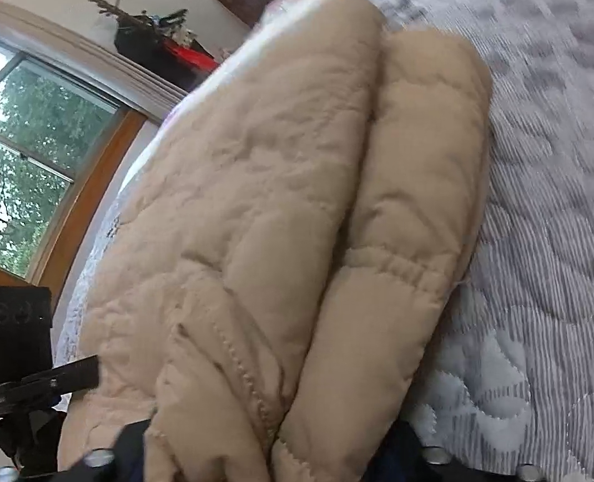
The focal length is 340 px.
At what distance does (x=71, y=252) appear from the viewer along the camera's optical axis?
4.936 ft

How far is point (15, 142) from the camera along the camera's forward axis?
4.764ft

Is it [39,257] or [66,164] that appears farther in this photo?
[66,164]

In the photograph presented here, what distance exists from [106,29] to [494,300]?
2791 mm

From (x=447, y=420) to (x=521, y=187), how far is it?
0.084 metres

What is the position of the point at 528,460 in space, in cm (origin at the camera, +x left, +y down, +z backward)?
(-6.6, 5.5, -6.2)

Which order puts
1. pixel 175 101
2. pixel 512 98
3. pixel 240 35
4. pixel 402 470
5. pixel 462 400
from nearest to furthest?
pixel 402 470 < pixel 462 400 < pixel 512 98 < pixel 175 101 < pixel 240 35

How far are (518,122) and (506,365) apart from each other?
9.7 centimetres

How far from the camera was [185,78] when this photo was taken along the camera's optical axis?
222.4 cm

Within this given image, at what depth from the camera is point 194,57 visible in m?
2.171

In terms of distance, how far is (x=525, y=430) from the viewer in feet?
0.223

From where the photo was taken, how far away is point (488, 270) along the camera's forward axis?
10.0cm

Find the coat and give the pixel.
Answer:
[267, 236]

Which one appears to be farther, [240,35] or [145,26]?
[240,35]

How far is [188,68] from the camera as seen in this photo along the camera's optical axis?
2.246 metres

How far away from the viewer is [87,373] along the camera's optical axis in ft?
0.458

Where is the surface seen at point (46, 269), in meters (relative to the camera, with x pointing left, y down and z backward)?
(1.265, 0.092, -1.390)

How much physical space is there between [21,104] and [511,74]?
2.442m
